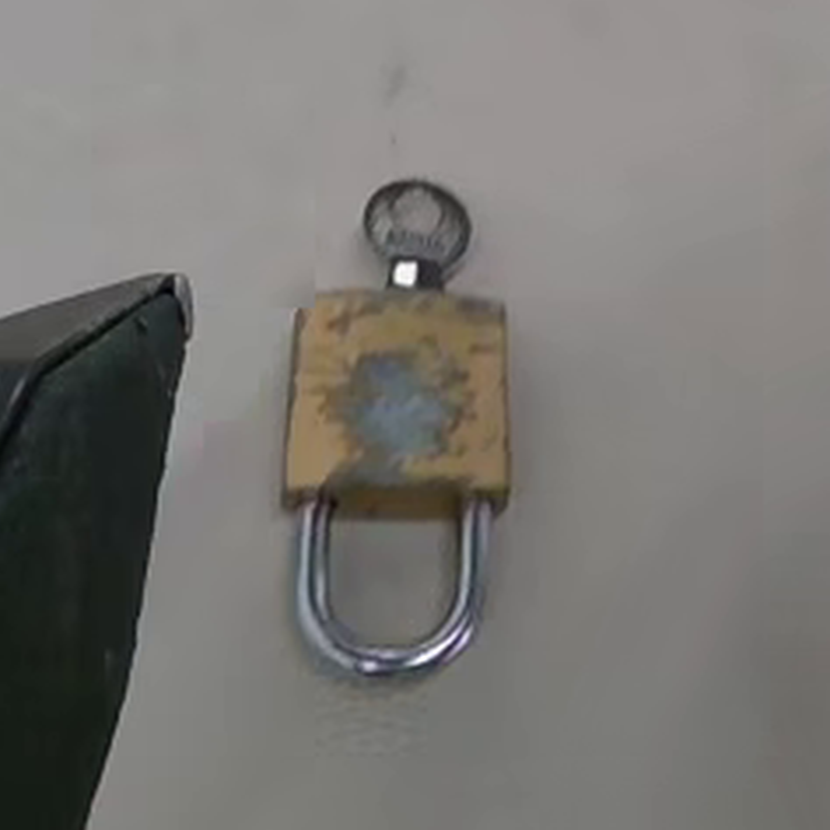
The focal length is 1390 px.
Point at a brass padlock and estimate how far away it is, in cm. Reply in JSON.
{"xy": [404, 358], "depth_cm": 14.5}
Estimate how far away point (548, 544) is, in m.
0.147
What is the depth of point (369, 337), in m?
0.146
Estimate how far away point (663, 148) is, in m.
0.175
